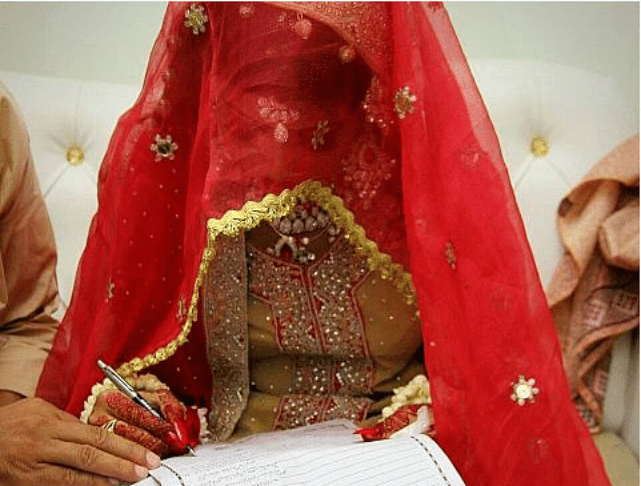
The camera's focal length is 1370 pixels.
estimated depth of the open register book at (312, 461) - 132.8 cm.
